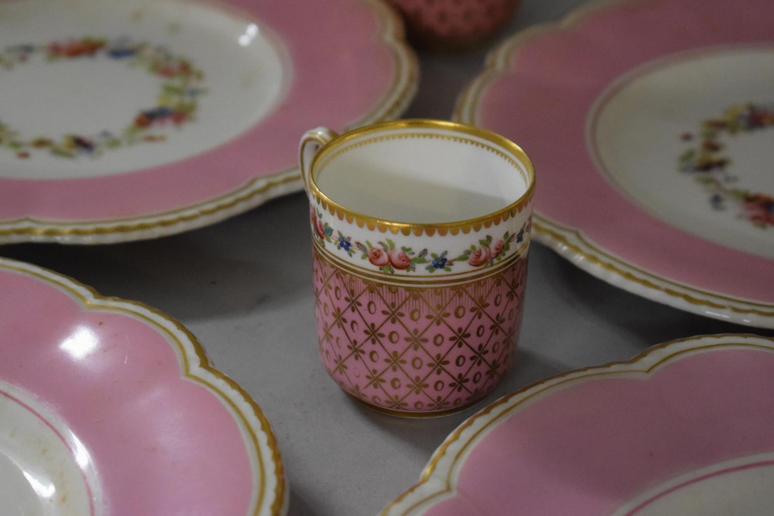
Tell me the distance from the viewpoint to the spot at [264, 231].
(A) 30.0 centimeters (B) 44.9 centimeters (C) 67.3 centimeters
B
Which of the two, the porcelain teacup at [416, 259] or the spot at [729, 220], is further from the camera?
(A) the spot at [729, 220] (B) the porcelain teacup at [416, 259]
A
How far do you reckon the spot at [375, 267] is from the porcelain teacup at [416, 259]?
1.2 centimeters.
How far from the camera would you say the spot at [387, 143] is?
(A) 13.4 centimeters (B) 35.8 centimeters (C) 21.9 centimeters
B
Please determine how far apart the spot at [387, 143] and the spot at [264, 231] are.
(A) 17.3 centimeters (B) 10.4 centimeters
B
